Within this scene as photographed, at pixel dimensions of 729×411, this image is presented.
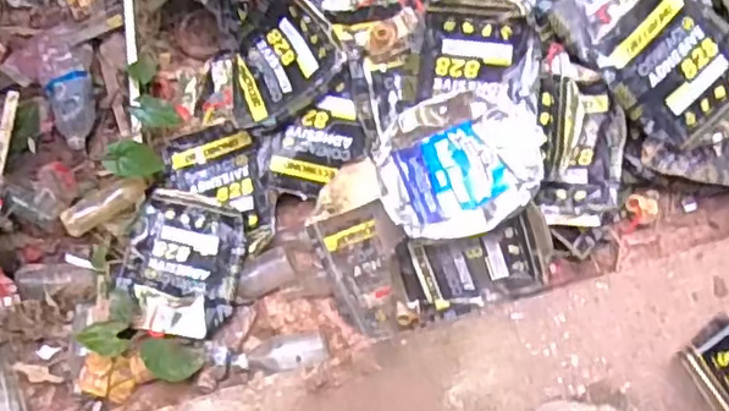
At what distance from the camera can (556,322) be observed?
1.23 m

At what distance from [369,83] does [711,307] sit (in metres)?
0.66

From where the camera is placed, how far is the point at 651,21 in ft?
4.16

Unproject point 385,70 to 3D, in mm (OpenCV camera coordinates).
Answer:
(35, -231, 1312)

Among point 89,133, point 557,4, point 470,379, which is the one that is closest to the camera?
point 470,379

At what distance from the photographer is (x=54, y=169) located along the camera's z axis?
140.0 centimetres

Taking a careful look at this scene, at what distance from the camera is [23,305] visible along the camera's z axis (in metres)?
1.36

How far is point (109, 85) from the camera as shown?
1.48m

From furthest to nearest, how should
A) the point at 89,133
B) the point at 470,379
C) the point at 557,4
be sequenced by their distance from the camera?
the point at 89,133, the point at 557,4, the point at 470,379

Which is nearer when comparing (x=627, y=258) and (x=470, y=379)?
(x=470, y=379)

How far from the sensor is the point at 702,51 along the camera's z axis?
1267mm

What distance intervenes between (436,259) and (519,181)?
7.72 inches

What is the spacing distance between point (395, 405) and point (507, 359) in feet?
0.64

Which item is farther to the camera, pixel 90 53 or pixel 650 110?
pixel 90 53

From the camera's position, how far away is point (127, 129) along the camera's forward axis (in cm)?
148.6

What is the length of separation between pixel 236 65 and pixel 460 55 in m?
0.42

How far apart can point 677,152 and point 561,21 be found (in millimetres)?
295

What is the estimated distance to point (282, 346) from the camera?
132.8 cm

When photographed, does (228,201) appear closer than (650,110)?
No

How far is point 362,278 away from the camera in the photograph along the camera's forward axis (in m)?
1.33

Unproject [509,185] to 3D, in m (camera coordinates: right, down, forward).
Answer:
(0.235, -0.032, 1.241)

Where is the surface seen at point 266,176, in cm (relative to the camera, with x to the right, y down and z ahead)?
(-18.0, -5.3, 139.6)

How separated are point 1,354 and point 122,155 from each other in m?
0.42
